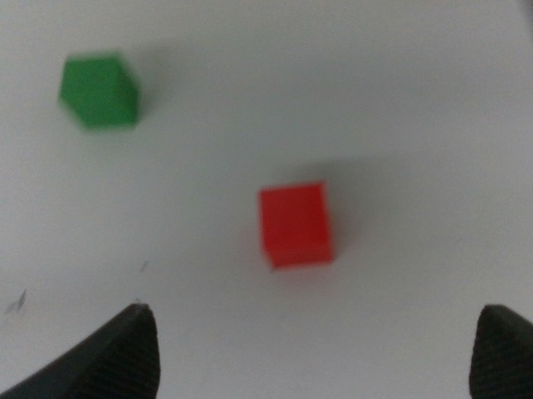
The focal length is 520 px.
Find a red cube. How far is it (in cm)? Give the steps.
Position in the image: (294, 219)
Endpoints: (290, 186), (299, 264)
Span in the image = √((299 − 290)² + (264 − 186)²) = 79 px
Real span ≈ 6.1 cm
Distance from the camera = focal length × real span ÷ span in the image = 520 × 6.1 ÷ 79 = 40.2 cm
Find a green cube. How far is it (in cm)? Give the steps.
Position in the image: (98, 93)
Endpoints: (60, 93), (138, 90)
Span in the image = √((138 − 60)² + (93 − 90)²) = 78 px
Real span ≈ 6.7 cm
Distance from the camera = focal length × real span ÷ span in the image = 520 × 6.7 ÷ 78 = 44.7 cm
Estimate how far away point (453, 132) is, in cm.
44.4
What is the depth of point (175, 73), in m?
0.50
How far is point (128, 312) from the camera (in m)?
0.11
